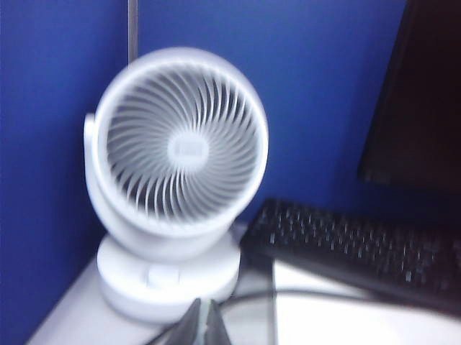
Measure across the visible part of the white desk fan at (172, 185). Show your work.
Physical size: about 18.8 cm
Endpoints: (87, 185), (258, 185)
Size in pixels = 258 - 87 = 171 px
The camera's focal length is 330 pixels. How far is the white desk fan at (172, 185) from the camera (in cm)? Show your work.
Distance from the camera = focal length * physical size / size in pixels = 330 * 18.8 / 171 = 36.3 cm
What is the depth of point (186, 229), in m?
0.357
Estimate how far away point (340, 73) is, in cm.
51.0
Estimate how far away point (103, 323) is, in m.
0.371
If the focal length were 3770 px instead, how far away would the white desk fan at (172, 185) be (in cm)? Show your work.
Distance from the camera = focal length * physical size / size in pixels = 3770 * 18.8 / 171 = 414.5 cm
